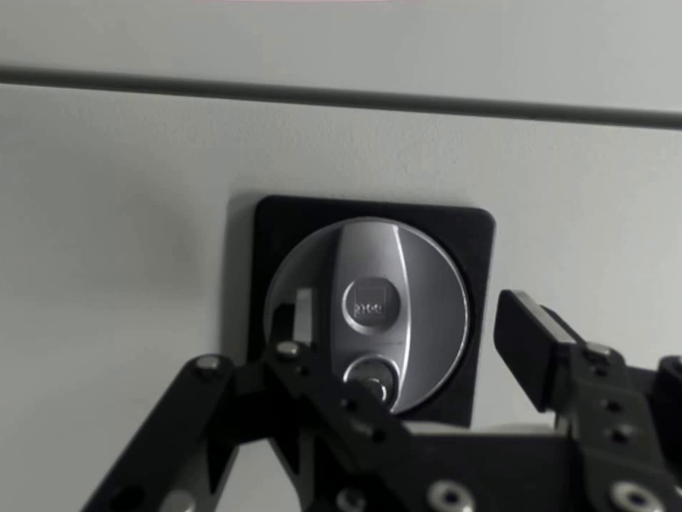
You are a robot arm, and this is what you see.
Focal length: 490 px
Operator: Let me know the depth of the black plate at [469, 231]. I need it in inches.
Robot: About 7.0 in from the camera.
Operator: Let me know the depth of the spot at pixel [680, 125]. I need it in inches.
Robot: About 7.5 in from the camera.
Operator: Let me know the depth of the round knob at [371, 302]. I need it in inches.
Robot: About 6.6 in from the camera.
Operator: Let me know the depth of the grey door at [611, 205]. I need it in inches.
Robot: About 7.4 in from the camera.
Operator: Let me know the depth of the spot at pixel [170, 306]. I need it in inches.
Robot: About 7.0 in from the camera.
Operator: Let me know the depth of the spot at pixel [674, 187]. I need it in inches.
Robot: About 7.4 in from the camera.
